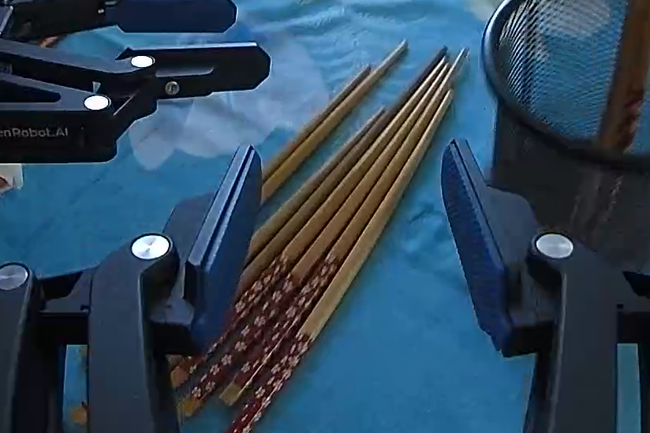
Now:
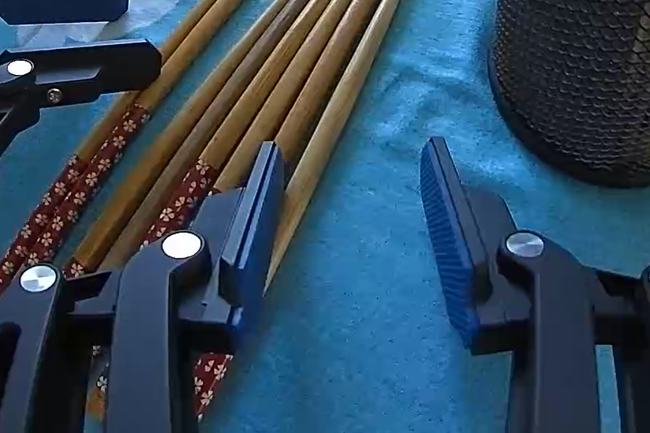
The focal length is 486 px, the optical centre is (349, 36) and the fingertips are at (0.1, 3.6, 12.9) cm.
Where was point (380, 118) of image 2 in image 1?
[405, 237]
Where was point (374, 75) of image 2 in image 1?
[404, 205]
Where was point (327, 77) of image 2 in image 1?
[372, 206]
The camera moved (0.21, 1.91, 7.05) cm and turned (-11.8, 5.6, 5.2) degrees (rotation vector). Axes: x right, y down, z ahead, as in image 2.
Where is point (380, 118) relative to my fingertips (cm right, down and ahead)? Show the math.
Match in image 1: (405, 237)
Lens distortion: too large to triangulate
Depth ≈ 13.9 cm
Right of the camera = (x - centre x) * depth / focal length = (380 - 349) * 13.9 / 486 = 0.9 cm
Down from the camera = (y - centre y) * depth / focal length = (118 - 36) * 13.9 / 486 = 2.3 cm
Offset = (right, down, depth) - fingertips = (0.9, 2.3, 13.9) - (0.1, 3.6, 12.9) = (0.8, -1.3, 1.0) cm
Would closing now pinch that exact spot? maybe
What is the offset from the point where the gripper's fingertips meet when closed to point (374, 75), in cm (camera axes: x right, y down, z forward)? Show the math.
Match in image 1: (404, 205)
Lens distortion: too large to triangulate
Depth ≈ 14.9 cm
Right of the camera = (x - centre x) * depth / focal length = (374 - 349) * 14.9 / 486 = 0.8 cm
Down from the camera = (y - centre y) * depth / focal length = (75 - 36) * 14.9 / 486 = 1.2 cm
Offset = (right, down, depth) - fingertips = (0.8, 1.2, 14.9) - (0.1, 3.6, 12.9) = (0.7, -2.4, 2.0) cm
Would closing now pinch that exact spot? no
